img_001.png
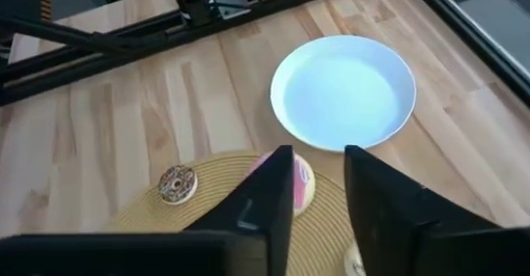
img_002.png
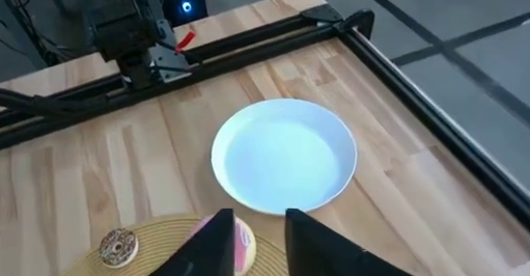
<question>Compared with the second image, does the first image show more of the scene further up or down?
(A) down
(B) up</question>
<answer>(A) down</answer>
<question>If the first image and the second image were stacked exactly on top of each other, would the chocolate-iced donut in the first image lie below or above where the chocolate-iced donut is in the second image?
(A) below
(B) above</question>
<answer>(B) above</answer>
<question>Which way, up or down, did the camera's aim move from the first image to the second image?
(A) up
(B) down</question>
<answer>(A) up</answer>
